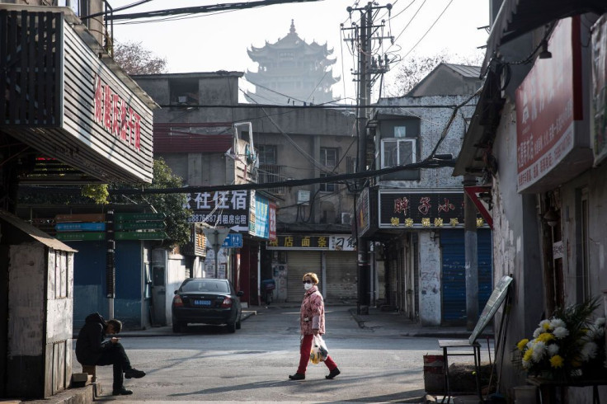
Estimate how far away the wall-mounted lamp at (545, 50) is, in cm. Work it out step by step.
Edges: (545, 39), (545, 59)
Physical span ≈ 16.8 cm
Span in the image = 59 - 39 = 20 px
Focal length ≈ 880 px
Distance = focal length * physical span / span in the image = 880 * 16.8 / 20 = 739.2 cm
